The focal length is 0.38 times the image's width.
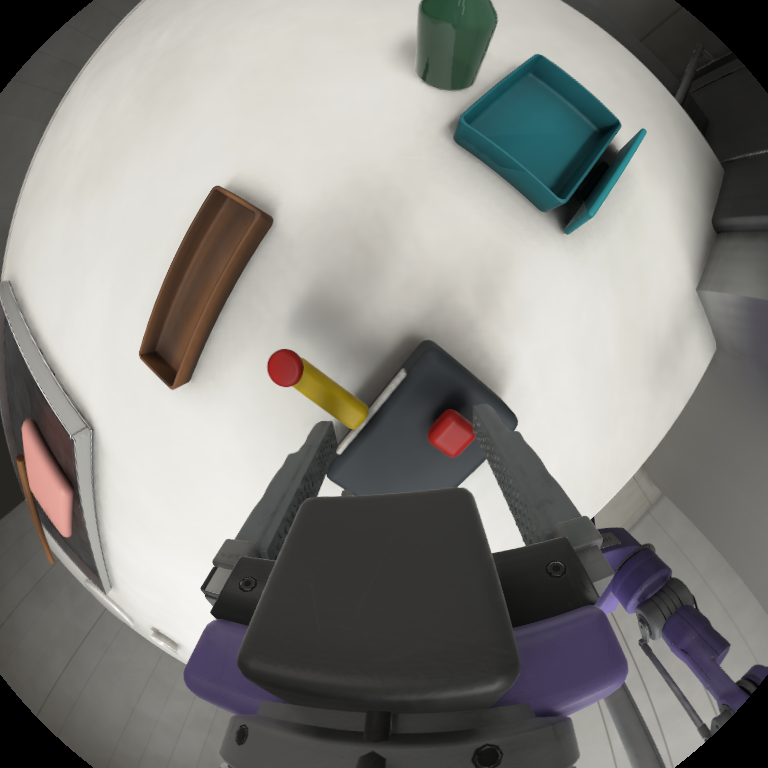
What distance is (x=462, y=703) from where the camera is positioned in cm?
1.6

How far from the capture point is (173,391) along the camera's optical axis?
0.254 meters

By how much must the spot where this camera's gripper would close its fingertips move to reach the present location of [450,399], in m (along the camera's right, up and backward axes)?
(0.032, 0.014, -0.020)

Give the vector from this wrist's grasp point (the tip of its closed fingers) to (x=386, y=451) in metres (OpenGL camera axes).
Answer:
(-0.009, -0.023, -0.034)

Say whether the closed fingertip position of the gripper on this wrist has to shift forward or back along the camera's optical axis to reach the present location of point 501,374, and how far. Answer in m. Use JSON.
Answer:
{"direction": "forward", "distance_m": 0.064}

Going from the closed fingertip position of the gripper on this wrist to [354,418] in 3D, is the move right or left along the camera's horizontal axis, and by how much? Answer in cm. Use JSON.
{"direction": "left", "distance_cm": 3.0}

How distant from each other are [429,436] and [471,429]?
0.088 ft

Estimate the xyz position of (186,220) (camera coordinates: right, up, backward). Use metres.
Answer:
(-0.188, 0.156, -0.201)

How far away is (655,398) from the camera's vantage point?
8.90 inches

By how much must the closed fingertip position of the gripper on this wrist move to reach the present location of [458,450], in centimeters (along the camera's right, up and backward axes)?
(3.6, -1.7, -1.0)

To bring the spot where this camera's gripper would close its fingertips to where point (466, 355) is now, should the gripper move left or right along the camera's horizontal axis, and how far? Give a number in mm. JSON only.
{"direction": "right", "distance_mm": 55}

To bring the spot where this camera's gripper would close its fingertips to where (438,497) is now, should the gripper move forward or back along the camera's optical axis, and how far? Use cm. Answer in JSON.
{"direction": "back", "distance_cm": 12.2}

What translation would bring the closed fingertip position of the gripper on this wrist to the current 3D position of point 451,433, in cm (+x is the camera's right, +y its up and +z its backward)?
(3.0, -0.6, -0.6)

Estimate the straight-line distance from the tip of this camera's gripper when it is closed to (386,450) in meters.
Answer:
0.042

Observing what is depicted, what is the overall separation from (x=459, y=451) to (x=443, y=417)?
25 millimetres

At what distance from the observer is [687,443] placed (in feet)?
1.520

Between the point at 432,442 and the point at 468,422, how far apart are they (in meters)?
0.026

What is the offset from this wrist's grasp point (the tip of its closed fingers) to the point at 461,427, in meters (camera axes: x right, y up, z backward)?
(0.036, -0.002, -0.005)

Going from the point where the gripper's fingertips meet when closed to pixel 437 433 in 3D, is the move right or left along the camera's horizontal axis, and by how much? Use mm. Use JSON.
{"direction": "right", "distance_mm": 22}

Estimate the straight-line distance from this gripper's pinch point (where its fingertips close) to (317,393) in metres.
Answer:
0.056
